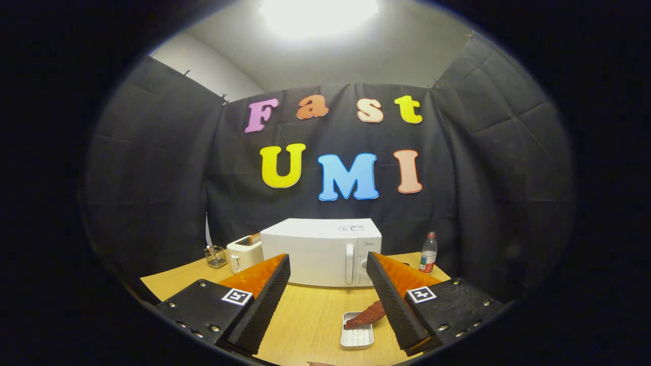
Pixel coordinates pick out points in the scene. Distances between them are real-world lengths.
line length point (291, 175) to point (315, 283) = 70.0 cm
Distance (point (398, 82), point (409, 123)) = 53.8 cm
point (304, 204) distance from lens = 94.2 cm
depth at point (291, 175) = 97.2 cm
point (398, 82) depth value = 103.5 cm
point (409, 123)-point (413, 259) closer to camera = Point (413, 259)
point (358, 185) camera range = 91.9 cm
